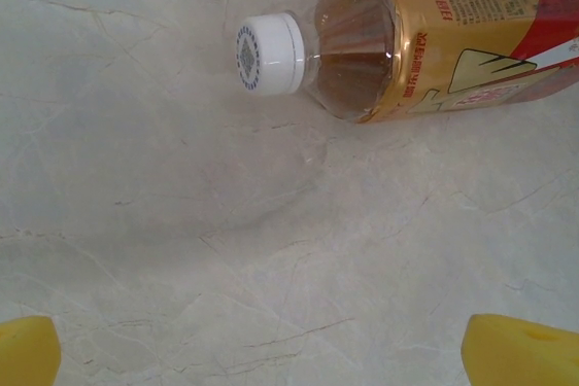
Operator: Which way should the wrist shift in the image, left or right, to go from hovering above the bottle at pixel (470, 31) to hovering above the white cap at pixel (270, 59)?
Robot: left
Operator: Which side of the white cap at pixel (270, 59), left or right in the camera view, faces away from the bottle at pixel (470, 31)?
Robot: left
